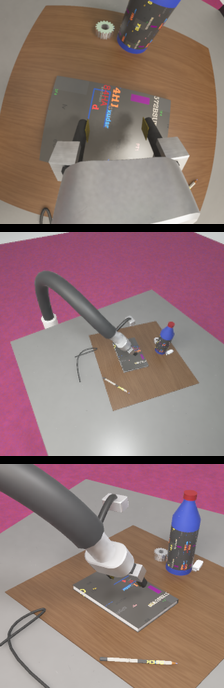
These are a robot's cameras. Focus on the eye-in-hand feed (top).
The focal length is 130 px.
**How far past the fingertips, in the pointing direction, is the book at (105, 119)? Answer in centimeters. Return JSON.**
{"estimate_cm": 3}

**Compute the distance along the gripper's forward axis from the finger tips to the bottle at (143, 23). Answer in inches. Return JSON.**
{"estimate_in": 2}

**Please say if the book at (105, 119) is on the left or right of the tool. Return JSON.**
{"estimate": "left"}

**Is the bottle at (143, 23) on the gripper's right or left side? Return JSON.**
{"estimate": "right"}

